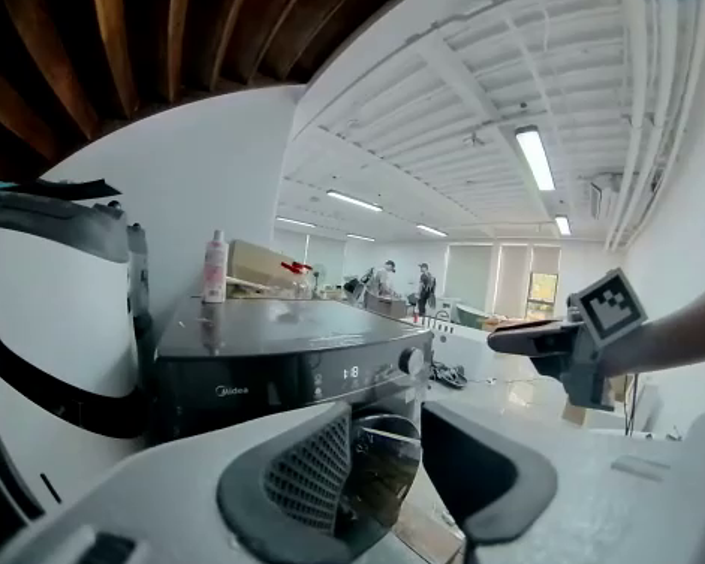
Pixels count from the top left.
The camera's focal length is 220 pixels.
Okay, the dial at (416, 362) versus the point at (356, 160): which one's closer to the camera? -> The dial at (416, 362).
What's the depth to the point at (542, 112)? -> 3.8 ft.
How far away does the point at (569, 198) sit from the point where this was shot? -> 8.2 ft.
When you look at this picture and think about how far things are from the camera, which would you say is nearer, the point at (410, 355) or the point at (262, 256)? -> The point at (410, 355).
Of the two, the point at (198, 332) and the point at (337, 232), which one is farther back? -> The point at (337, 232).
